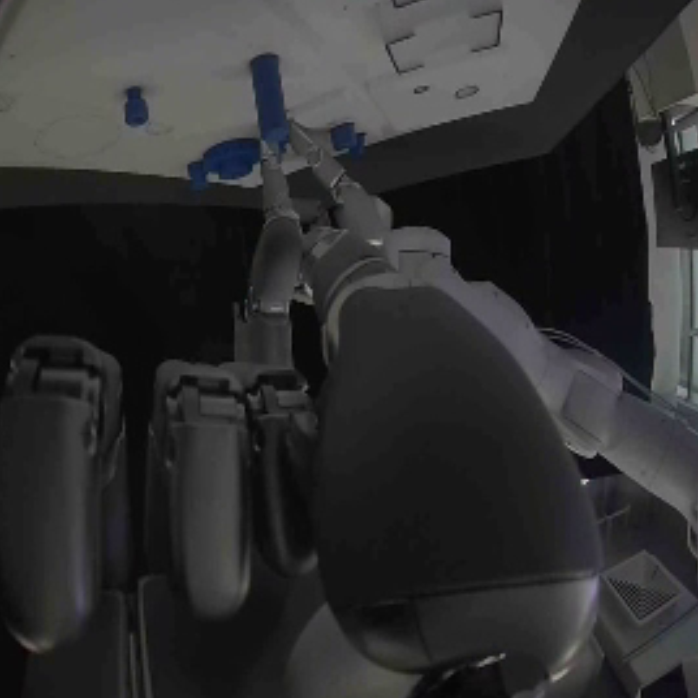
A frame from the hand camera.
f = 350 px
How much farther away does the point at (x=566, y=27) sit than the point at (x=167, y=22)? Use centimetres.
7.8

What depth does the camera see the point at (x=623, y=186) at? Use centimetres.
115.4

What is the range offset of the point at (x=410, y=66) behind the point at (x=462, y=24)? Use centimetres.
3.7

how far away is the peg at (x=264, y=97) from the camera in this shot
Use centimetres.
16.3

Now find how far the peg at (x=264, y=97) is from the point at (x=623, y=186). Use centimetres.
161.0

The point at (x=556, y=89) is how far from the camera? Use centimetres.
31.3

Find the depth of the point at (x=584, y=160). Use centimetres.
116.1

